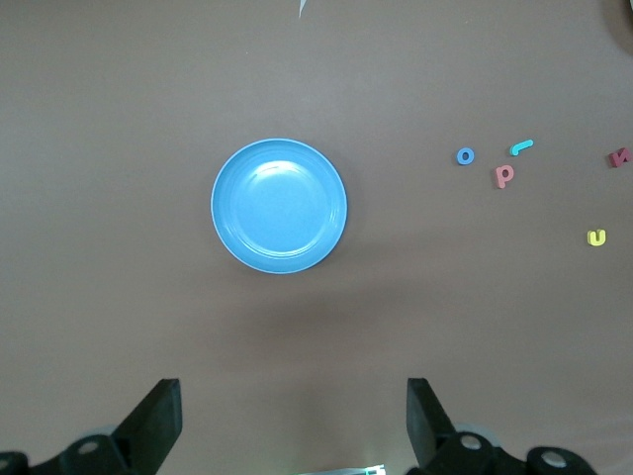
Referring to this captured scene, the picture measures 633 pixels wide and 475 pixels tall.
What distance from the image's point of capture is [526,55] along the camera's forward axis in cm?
54.0

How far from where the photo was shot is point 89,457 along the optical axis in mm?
99

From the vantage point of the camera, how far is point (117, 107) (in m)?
0.550

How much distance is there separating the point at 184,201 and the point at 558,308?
61.3cm

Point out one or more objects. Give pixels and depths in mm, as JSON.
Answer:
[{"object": "blue plate", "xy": [279, 207], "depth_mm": 573}]

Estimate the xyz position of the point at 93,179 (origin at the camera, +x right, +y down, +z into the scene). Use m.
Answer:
(-0.338, -0.093, 0.569)

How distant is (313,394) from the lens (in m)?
0.638

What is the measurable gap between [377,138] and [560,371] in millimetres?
491

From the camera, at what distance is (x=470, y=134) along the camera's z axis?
1.838 feet

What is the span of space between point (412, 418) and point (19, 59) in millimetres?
685

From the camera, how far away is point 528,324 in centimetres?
61.7

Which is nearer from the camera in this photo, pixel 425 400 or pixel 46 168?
pixel 425 400

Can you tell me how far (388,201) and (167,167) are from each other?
333 millimetres

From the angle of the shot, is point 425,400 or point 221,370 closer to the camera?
point 425,400

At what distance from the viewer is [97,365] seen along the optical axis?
0.626 m

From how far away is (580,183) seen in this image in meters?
0.576

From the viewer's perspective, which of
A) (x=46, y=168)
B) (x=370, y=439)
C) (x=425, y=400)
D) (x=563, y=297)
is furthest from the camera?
(x=370, y=439)

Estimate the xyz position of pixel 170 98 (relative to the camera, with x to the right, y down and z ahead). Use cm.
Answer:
(-21.4, -20.6, 54.8)
